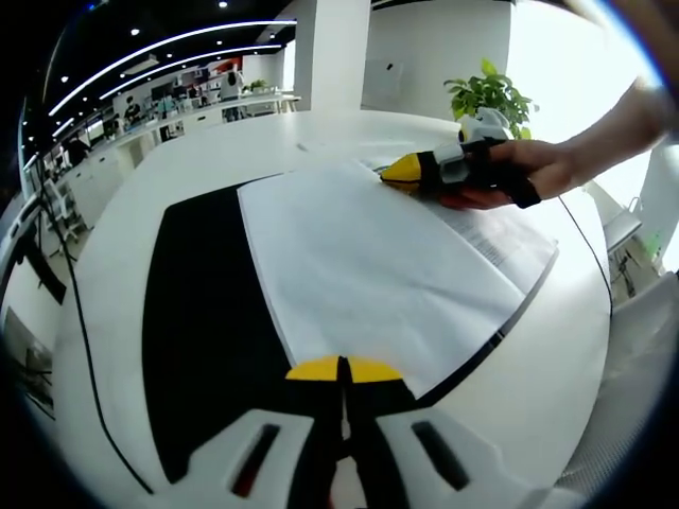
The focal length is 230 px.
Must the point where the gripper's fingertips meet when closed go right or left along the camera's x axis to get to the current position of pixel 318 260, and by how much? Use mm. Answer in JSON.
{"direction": "left", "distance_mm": 23}

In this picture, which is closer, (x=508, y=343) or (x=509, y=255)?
(x=508, y=343)

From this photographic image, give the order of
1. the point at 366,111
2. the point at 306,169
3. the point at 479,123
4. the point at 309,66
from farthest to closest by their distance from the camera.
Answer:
1. the point at 309,66
2. the point at 366,111
3. the point at 306,169
4. the point at 479,123

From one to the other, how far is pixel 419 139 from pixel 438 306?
56.6 centimetres

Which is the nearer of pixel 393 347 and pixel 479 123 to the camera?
pixel 393 347

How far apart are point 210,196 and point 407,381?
30.2 cm

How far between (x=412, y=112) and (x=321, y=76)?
4.249ft

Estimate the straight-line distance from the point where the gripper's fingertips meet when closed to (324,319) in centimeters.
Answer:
3.4

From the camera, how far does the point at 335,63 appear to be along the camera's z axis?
1.968 meters

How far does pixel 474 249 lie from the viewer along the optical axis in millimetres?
193

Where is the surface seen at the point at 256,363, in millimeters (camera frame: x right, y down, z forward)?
(-52, 66, 117)

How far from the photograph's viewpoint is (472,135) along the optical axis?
8.56 inches

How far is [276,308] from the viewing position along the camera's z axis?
0.146 metres

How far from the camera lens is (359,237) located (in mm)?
202

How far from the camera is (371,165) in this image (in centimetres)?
31.8

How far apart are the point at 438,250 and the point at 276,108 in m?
4.257

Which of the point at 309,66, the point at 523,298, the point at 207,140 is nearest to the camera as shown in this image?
the point at 523,298

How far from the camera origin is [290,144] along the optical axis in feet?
1.388

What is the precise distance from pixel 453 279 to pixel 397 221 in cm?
8.4

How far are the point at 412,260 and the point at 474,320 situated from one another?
72 millimetres

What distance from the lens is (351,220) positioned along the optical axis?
0.723ft

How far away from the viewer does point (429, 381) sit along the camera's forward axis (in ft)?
0.366

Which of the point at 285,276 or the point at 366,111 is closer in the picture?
the point at 285,276

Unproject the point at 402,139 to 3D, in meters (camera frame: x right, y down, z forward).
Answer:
(0.160, -0.307, 0.527)

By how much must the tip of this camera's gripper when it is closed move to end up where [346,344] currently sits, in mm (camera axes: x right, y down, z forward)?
(-1, -4, 14)

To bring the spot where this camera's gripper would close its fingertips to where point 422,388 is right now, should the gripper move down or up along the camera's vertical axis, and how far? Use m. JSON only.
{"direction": "down", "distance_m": 0.020}

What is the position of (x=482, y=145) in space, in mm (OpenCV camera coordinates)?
(160, -125, 199)
